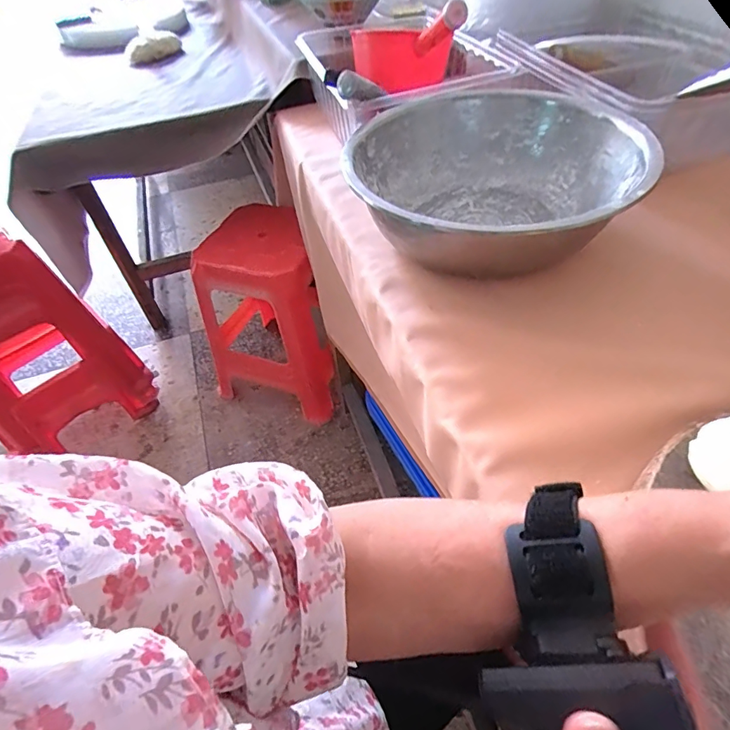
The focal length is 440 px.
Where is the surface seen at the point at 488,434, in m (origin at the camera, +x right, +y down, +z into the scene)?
(0.109, 0.062, 0.392)

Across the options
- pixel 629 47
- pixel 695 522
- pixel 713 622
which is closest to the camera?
pixel 695 522

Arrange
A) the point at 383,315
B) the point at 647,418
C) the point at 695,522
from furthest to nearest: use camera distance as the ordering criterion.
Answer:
the point at 383,315, the point at 647,418, the point at 695,522

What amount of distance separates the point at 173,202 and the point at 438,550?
2.322 meters

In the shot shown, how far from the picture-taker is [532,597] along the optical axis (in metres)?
0.178

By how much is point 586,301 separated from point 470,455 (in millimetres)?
236

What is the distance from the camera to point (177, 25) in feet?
4.748

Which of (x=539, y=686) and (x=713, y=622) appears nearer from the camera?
(x=539, y=686)

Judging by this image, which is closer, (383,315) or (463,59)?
(383,315)

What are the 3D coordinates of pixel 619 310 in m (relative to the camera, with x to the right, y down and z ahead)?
(0.269, -0.056, 0.480)

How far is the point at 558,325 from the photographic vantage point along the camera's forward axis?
1.550ft

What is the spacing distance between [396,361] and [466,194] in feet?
1.038

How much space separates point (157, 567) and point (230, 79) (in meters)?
1.342

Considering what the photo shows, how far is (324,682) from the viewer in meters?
0.183

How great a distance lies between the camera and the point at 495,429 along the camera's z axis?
15.57 inches

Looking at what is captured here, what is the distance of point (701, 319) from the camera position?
18.41 inches

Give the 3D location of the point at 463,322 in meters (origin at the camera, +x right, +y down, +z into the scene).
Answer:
(0.106, -0.045, 0.489)

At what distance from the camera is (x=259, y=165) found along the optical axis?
1.992 m

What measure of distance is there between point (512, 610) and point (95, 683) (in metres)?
0.157

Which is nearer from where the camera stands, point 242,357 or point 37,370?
point 242,357

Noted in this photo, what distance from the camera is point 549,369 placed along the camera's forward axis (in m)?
0.435

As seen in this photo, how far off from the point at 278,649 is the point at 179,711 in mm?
82

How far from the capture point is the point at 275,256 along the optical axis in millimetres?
1020
